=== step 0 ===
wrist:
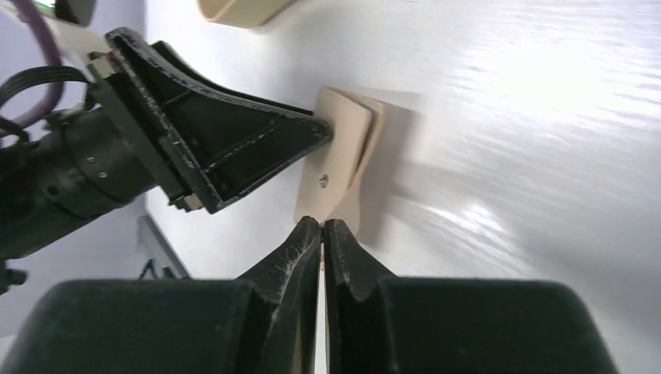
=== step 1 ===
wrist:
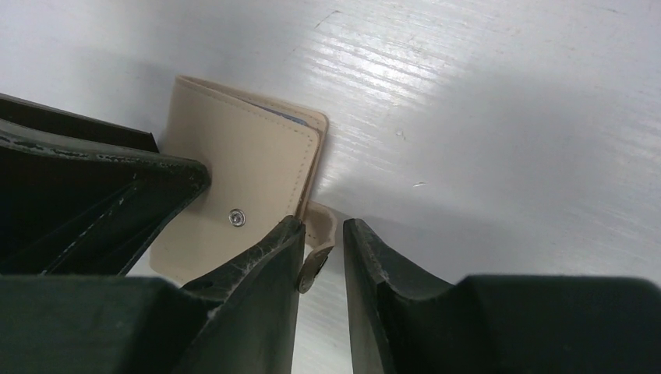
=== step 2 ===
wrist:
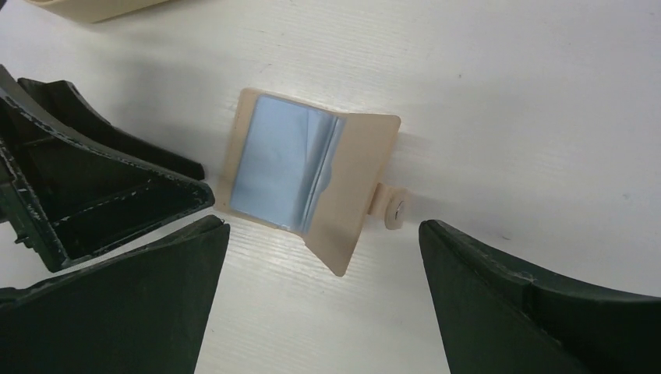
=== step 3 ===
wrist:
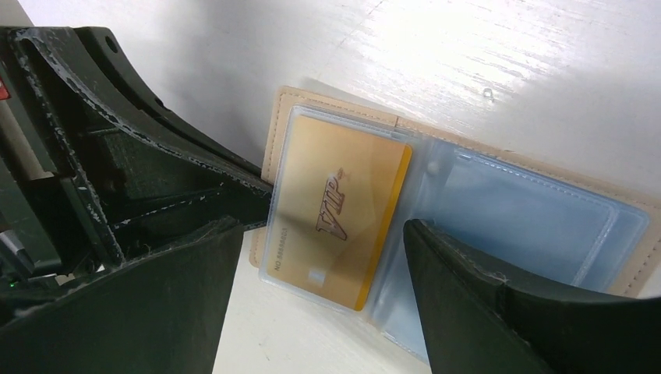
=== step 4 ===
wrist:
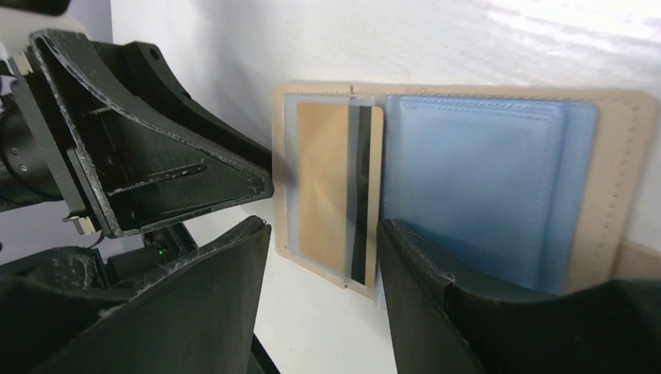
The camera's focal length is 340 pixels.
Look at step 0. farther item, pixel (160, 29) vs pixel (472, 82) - pixel (160, 29)
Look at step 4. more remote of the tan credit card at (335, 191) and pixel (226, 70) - pixel (226, 70)
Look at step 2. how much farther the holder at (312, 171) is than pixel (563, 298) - 21.2 cm
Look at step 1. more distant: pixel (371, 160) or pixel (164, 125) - pixel (164, 125)
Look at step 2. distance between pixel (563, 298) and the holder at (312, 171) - 22.2 cm
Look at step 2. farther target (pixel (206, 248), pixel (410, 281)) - pixel (410, 281)
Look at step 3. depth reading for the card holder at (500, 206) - 12.9 cm
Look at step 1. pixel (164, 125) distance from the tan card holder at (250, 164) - 6.1 cm
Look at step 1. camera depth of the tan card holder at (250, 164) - 15.5 cm
